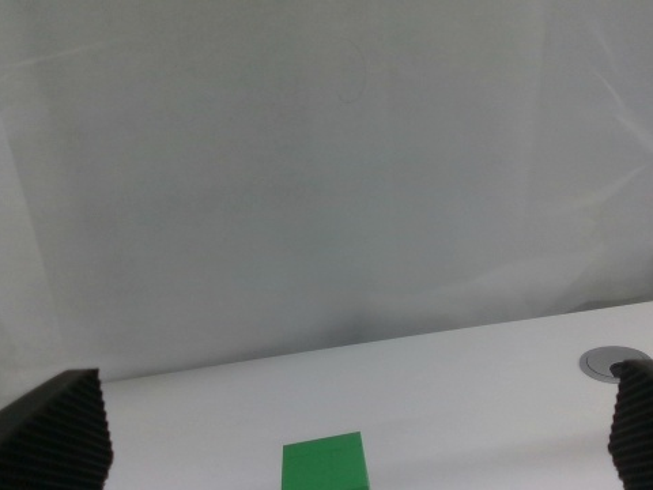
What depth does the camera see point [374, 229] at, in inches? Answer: It's 23.4 in away.
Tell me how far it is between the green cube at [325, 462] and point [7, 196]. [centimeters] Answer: Straight line: 38.1 cm.
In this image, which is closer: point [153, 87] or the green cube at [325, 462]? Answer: The green cube at [325, 462] is closer.
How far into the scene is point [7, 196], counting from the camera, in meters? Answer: 0.557 m from the camera.
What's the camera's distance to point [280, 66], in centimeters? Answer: It's 53.5 cm away.
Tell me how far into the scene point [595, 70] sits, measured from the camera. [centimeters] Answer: 57.0 cm.
